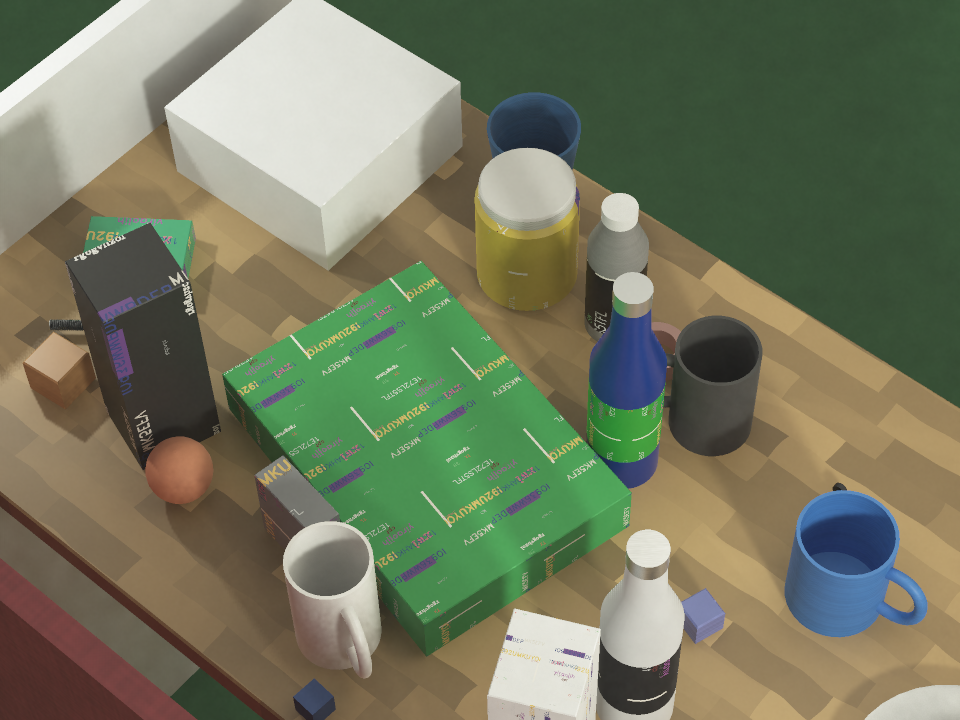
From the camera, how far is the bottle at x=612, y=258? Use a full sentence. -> The camera is separated from the bottle at x=612, y=258 by 1.75 m.
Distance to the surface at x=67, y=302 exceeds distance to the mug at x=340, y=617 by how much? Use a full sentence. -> The surface at x=67, y=302 sits deeper in the scene than the mug at x=340, y=617, by 0.28 m.
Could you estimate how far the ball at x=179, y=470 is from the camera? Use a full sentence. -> The camera is separated from the ball at x=179, y=470 by 1.72 m.
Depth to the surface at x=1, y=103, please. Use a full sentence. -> From the lens, the surface at x=1, y=103 is about 1.82 m away.
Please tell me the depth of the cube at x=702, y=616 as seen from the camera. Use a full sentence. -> The photo places the cube at x=702, y=616 at a depth of 1.66 m.
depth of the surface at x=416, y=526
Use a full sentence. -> The estimated depth of the surface at x=416, y=526 from the camera is 1.68 m.
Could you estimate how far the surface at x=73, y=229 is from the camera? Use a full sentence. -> Looking through the camera, the surface at x=73, y=229 is about 1.93 m away.
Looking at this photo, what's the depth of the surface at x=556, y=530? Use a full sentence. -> From where the picture was taken, the surface at x=556, y=530 is about 1.68 m away.
